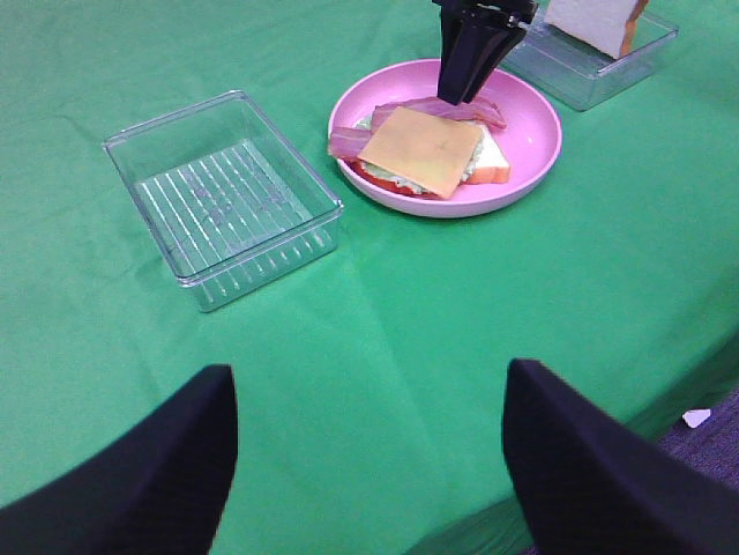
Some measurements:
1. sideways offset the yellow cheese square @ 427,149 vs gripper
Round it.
Right by 6 centimeters.
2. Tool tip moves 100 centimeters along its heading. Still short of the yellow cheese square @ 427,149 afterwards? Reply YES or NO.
NO.
